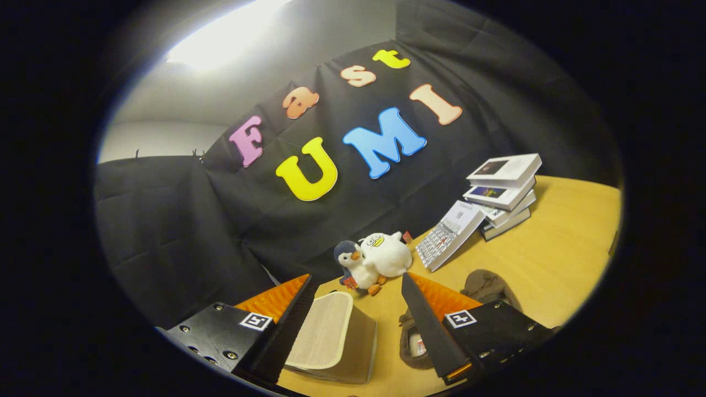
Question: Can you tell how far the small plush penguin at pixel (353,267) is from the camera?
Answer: 573 millimetres.

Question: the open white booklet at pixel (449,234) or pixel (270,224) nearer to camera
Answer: The open white booklet at pixel (449,234).

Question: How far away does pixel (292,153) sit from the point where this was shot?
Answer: 939 millimetres.

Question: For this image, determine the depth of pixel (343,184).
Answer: 931 millimetres.

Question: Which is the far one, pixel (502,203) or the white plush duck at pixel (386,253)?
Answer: The white plush duck at pixel (386,253).

